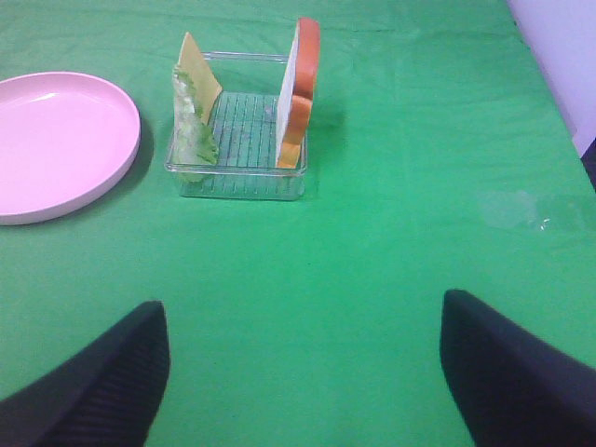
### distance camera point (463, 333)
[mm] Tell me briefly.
It's about 106 mm away.

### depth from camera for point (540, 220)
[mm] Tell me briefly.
Somewhere near 466 mm.

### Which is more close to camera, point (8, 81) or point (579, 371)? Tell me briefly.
That would be point (579, 371).

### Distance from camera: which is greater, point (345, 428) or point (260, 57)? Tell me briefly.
Point (260, 57) is further.

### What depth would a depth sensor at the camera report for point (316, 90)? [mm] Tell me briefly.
585 mm, roughly.

